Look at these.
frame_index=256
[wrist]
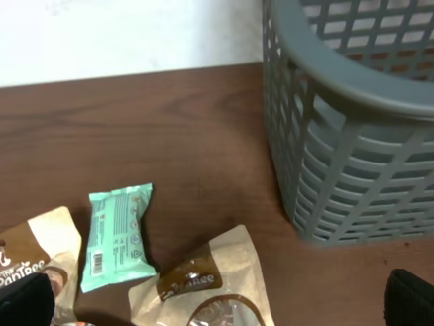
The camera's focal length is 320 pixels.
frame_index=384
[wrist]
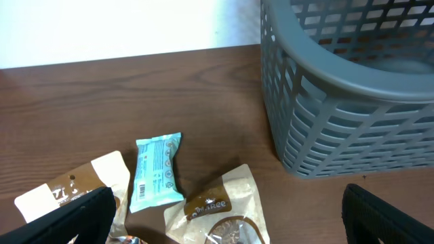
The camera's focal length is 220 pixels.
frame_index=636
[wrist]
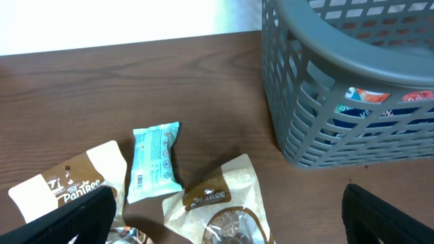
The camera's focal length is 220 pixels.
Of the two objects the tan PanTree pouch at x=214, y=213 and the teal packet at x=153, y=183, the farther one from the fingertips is the teal packet.
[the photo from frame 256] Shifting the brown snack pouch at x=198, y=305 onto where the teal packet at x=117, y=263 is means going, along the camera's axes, 3.6 inches to the left, 1.1 inches up and 1.8 inches forward.
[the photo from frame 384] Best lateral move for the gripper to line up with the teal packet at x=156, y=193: left.
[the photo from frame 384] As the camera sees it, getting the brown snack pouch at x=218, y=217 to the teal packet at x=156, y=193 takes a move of 3.8 inches to the left, 0.8 inches up and 1.6 inches forward.
